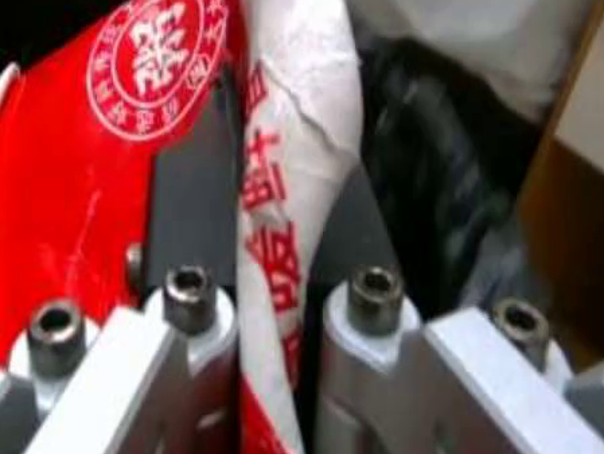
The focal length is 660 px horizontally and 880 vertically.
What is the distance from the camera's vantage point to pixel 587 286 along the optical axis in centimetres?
98.0

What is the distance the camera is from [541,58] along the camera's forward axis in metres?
0.776

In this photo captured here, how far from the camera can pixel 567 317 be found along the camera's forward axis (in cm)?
98.7

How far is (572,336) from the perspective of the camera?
3.199ft

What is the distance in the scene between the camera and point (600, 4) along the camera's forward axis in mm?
776
